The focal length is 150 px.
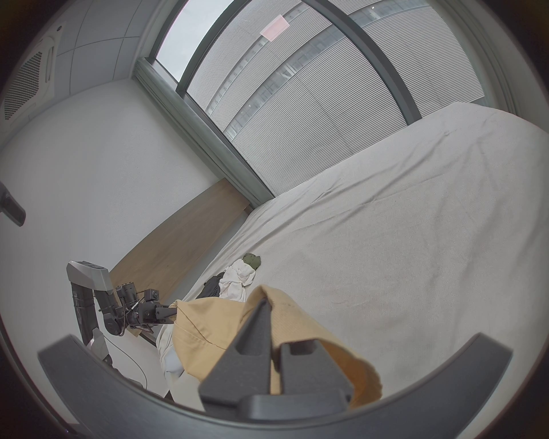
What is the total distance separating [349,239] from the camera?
1.193 ft

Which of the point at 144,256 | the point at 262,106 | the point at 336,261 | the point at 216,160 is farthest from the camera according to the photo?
the point at 216,160

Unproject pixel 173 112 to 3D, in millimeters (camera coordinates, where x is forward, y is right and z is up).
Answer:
(1131, -1026, 1104)

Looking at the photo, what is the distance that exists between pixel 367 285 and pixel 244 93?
156.1 centimetres

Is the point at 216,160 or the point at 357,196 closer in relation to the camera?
the point at 357,196

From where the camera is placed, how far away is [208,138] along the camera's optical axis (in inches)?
48.04

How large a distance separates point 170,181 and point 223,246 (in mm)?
767

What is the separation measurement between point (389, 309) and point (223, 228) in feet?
4.173

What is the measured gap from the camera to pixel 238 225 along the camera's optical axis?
1494mm

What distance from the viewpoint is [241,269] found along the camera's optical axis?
0.572 m

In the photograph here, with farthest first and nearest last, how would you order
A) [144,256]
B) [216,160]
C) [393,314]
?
[216,160], [144,256], [393,314]

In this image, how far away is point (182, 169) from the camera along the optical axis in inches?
50.08

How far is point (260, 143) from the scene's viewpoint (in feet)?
4.278

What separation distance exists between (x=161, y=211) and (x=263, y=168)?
1.011 meters

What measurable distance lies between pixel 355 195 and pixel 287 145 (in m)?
0.934

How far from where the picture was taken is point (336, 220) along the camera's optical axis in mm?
469

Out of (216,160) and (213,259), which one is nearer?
(213,259)

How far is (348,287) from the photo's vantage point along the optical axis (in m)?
0.263

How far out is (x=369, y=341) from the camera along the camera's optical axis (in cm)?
15.9

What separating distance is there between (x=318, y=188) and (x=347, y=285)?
64.4cm

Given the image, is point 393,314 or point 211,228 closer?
point 393,314

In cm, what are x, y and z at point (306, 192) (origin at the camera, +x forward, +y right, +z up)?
(91.1, 20.4, 17.2)

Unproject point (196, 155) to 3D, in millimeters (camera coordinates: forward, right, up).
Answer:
(1437, -841, 709)
